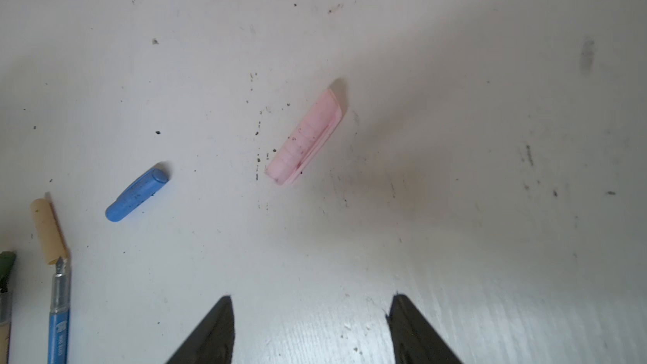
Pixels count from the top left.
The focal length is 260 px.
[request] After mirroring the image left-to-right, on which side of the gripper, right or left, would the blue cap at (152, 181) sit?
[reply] right
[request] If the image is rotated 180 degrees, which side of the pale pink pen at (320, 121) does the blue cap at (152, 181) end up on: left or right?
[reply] right
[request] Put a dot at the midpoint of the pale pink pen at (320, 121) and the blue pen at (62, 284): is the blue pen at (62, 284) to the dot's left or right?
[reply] left
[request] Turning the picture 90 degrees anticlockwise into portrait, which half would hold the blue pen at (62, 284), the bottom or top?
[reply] bottom
